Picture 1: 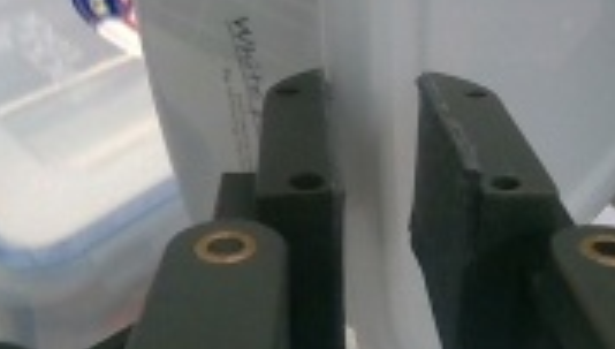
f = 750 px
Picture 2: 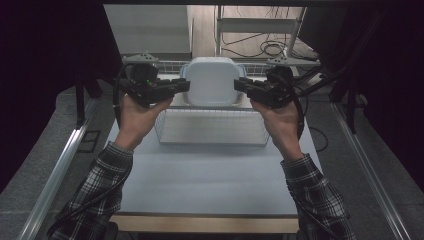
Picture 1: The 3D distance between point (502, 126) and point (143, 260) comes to 11cm.
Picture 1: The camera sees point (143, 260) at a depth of 18cm.
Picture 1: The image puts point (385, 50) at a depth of 12cm.
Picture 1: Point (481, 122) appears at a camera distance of 10cm.
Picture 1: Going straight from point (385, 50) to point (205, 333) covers 7cm.
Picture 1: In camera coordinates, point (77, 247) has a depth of 17cm.
